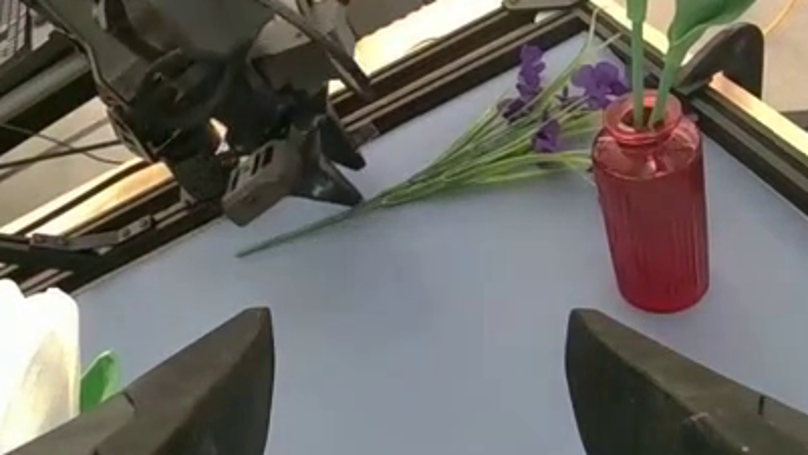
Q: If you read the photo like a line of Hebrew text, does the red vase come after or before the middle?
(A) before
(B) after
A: (A) before
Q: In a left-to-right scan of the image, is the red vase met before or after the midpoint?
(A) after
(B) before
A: (A) after
